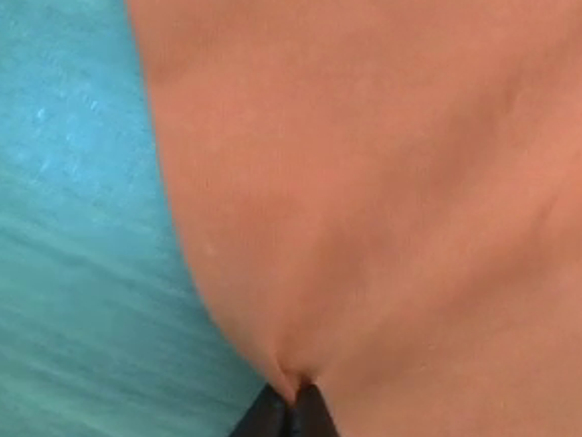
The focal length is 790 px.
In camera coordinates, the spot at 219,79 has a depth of five inches.
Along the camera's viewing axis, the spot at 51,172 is five inches out.
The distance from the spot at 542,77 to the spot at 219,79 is two inches.
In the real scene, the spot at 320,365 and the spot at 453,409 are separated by one inch, point to point.
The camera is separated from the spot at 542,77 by five inches.
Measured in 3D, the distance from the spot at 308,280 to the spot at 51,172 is two inches.
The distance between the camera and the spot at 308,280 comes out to six inches.
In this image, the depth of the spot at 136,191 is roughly five inches.
